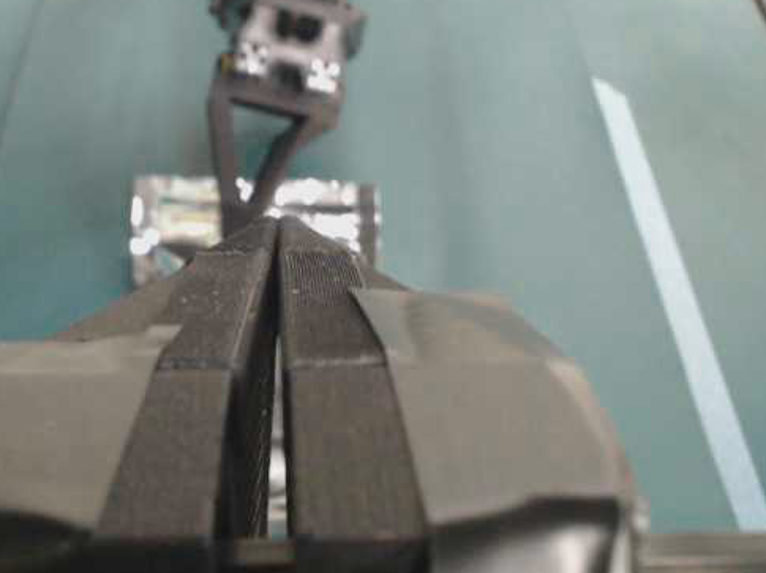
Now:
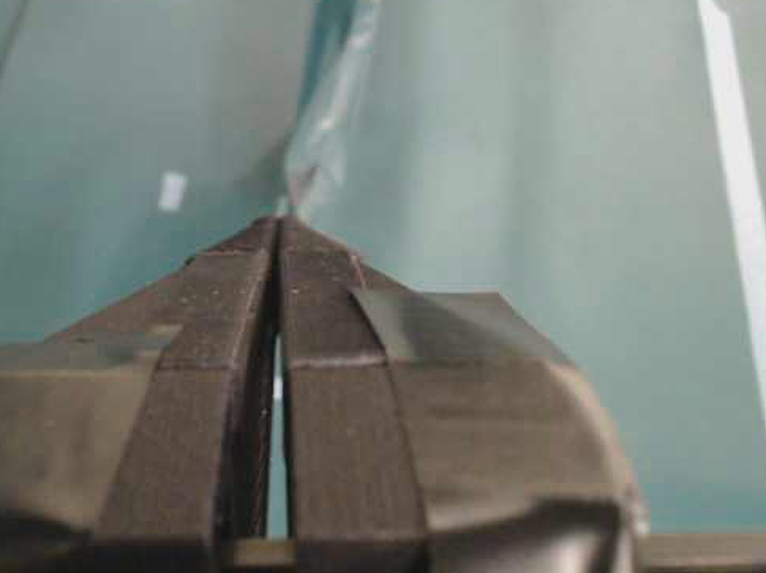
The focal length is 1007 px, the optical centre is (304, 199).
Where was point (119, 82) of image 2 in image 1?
[77, 252]
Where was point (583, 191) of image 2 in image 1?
[518, 277]
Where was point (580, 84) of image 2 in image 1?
[499, 180]
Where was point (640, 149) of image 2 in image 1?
[564, 229]
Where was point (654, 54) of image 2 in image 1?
[563, 141]
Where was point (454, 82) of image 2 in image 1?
[383, 199]
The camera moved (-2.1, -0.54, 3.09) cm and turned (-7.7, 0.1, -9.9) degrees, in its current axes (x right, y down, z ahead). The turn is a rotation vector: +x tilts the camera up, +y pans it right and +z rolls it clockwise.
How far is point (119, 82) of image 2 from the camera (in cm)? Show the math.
In image 1: (77, 252)
Lens distortion: small
With the camera's turn undone = (77, 252) rotated by (7.7, -0.1, 9.9) degrees = (80, 77)
Disparity in x = 80 - 119 = -39 px
Pixels from centre = 80 - 304 = -224 px
Depth = (focal length × move right - pixels from centre × move ahead) / disparity = (1007 × (-2.1) - (-224) × 3.09) / (-39) = (-2114.7 - (-692.16)) / (-39) = -1422.54 / (-39) = 36.5 cm
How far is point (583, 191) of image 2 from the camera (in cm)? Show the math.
In image 1: (518, 277)
Lens distortion: small
With the camera's turn undone = (518, 277) rotated by (7.7, -0.1, 9.9) degrees = (510, 177)
Disparity in x = 510 - 583 = -73 px
Pixels from centre = 510 - 304 = 206 px
Depth = (focal length × move right - pixels from centre × move ahead) / disparity = (1007 × (-2.1) - 206 × 3.09) / (-73) = (-2114.7 - 636.54) / (-73) = -2751.24 / (-73) = 37.7 cm
